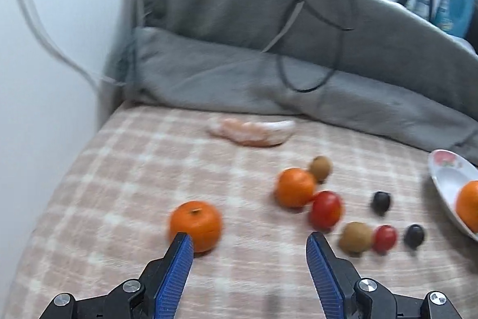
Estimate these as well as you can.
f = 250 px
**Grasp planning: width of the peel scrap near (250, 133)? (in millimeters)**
28 mm

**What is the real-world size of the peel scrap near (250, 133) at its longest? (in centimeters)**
10.1 cm

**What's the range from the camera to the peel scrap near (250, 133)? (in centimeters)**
27.1 cm

